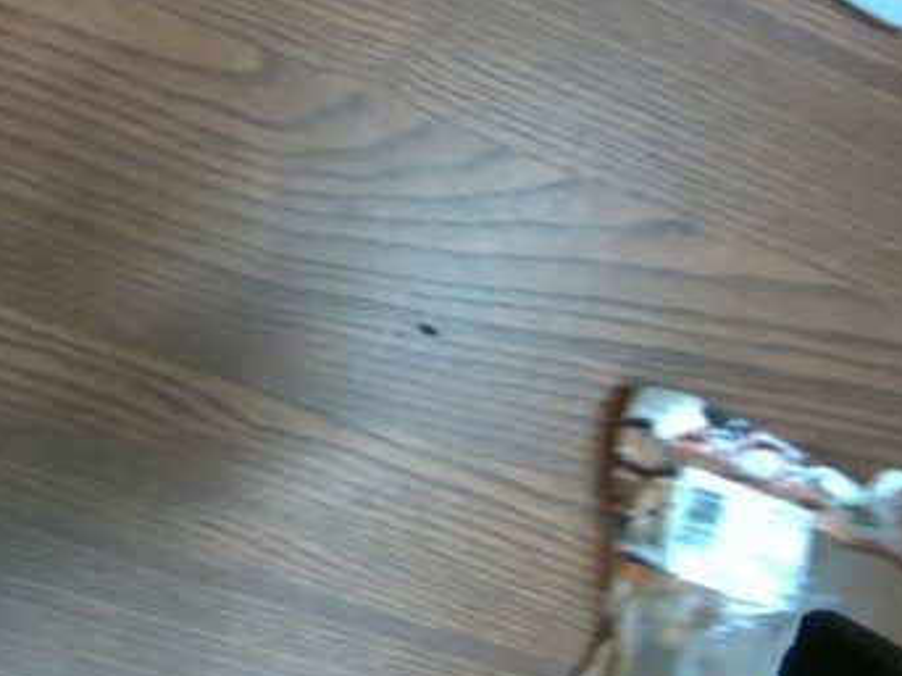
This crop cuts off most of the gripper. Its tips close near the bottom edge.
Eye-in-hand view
Q1. Quick one: lateral offset from the jaws to the white barcode label at (740, 532)?
A) 0.160 m to the right B) 0.160 m to the left
A1. A

Q2. What is the forward (approach-axis) distance from the jaw tips to the white barcode label at (740, 532)?
A) 0.392 m B) 0.226 m
A2. B

